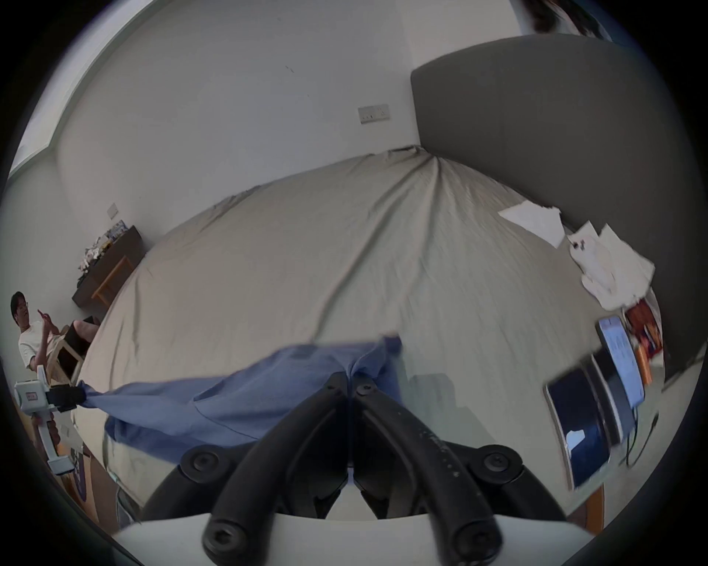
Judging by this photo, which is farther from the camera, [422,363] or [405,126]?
[405,126]

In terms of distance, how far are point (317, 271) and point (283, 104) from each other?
1115 mm

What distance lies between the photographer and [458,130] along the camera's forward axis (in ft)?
2.054

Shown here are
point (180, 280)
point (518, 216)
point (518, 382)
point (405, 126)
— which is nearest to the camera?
point (518, 382)

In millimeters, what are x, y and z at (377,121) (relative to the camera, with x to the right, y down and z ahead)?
(133, -939, 973)

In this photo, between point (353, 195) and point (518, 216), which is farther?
point (353, 195)

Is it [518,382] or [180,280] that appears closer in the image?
[518,382]

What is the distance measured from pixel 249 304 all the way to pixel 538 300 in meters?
0.505

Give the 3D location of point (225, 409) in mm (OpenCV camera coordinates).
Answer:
(-162, 159, 200)

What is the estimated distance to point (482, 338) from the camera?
0.232 m

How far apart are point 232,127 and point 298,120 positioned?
403mm

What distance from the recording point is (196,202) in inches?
43.78

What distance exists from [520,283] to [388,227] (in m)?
0.296

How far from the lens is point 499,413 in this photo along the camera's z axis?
0.534 feet

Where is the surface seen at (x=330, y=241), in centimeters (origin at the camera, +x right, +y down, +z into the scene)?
(-5.2, -9.6, 46.4)

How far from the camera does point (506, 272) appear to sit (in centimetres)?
29.2

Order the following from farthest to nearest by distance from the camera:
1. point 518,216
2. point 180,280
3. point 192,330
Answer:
point 180,280, point 518,216, point 192,330

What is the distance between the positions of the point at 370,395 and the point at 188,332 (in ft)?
1.488

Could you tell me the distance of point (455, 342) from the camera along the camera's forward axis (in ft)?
0.783

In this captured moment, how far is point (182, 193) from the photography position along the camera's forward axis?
1.041 meters

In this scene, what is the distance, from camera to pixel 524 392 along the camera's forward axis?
168mm

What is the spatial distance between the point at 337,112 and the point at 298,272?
3.502 feet

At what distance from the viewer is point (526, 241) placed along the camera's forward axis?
332mm
